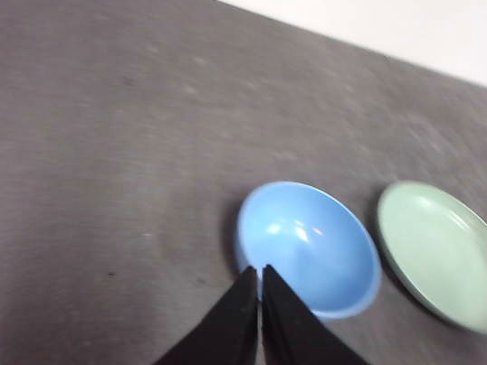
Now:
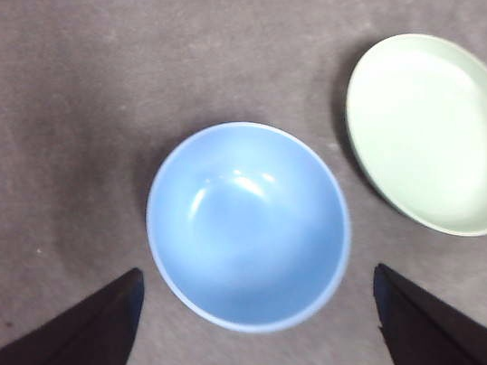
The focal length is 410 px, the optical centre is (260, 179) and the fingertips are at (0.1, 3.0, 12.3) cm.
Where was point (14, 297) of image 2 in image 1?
[121, 258]
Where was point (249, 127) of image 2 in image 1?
[314, 191]
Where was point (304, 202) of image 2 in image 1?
[343, 257]
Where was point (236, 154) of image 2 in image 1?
[300, 209]
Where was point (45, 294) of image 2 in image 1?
[144, 264]
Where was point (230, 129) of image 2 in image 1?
[302, 186]
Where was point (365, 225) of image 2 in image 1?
[386, 303]
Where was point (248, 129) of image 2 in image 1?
[314, 192]
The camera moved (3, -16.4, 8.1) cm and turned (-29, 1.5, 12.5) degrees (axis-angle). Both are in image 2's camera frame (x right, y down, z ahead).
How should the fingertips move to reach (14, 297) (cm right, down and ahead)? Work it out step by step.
Match in image 1: (121, 258)
Lens distortion: small
With the camera's turn undone = (121, 258) rotated by (29, -1.5, -12.5) degrees = (104, 78)
Disparity in y = 78 − 297 = -219 px
Pixels from centre = 78 − 179 = -101 px
Depth = (focal length × move down − pixels from centre × move ahead) ÷ disparity = (410 × (-16.4) − (-101) × 8.1) ÷ (-219) = (-6724 − (-818.1)) ÷ (-219) = -5905.9 ÷ (-219) = 27.0 cm
Right of the camera = (x − centre x) × depth ÷ focal length = (14 − 260) × 27.0 ÷ 410 = -16.2 cm
Down from the camera = (y − centre y) × depth ÷ focal length = (297 − 179) × 27.0 ÷ 410 = 7.8 cm
From the fingertips = (right, down, depth) − fingertips = (-16.2, 7.8, 27.0) − (0.1, 3.0, 12.3) = (-16.3, 4.8, 14.7) cm
Is that point where the fingertips would close? no
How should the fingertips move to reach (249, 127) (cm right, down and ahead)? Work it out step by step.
Match in image 1: (314, 191)
Lens distortion: small
With the camera's turn undone = (314, 191) rotated by (29, -1.5, -12.5) degrees = (286, -44)
Disparity in y = -44 − 127 = -171 px
Pixels from centre = -44 − 179 = -223 px
Depth = (focal length × move down − pixels from centre × move ahead) ÷ disparity = (410 × (-16.4) − (-223) × 8.1) ÷ (-171) = (-6724 − (-1806.3)) ÷ (-171) = -4917.7 ÷ (-171) = 28.8 cm
Right of the camera = (x − centre x) × depth ÷ focal length = (249 − 260) × 28.8 ÷ 410 = -0.8 cm
Down from the camera = (y − centre y) × depth ÷ focal length = (127 − 179) × 28.8 ÷ 410 = -3.7 cm
From the fingertips = (right, down, depth) − fingertips = (-0.8, -3.7, 28.8) − (0.1, 3.0, 12.3) = (-0.9, -6.7, 16.5) cm
Is that point where the fingertips would close? no
